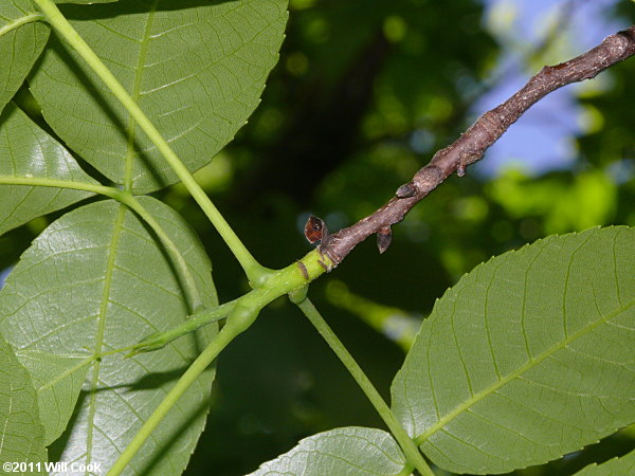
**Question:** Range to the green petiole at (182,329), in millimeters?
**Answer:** 292

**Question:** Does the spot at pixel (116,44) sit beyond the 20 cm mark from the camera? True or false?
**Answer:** true

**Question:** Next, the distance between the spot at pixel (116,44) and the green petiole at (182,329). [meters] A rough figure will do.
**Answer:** 0.09

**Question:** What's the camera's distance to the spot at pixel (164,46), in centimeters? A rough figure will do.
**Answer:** 33

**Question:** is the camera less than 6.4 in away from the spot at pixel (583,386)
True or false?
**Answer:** false

